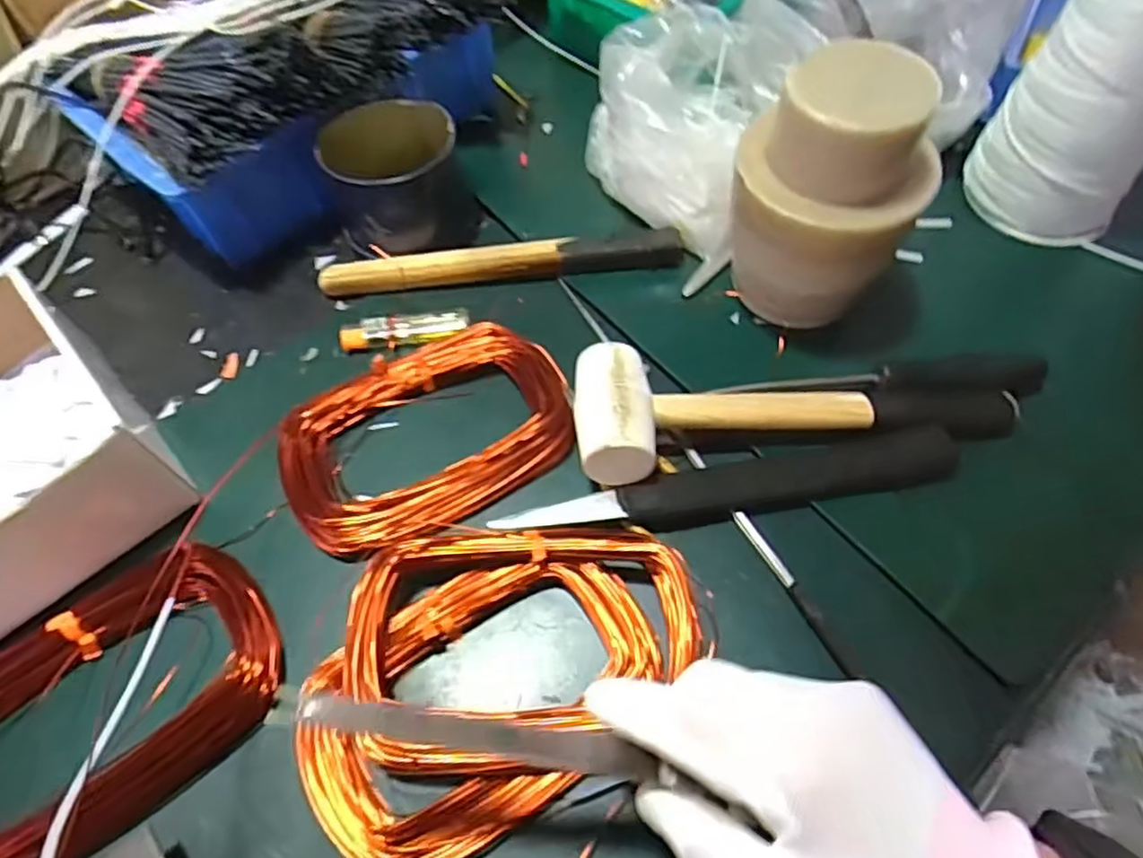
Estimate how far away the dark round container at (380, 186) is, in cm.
49.2
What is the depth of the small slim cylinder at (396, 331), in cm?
46.4
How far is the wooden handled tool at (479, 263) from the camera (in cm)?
48.1
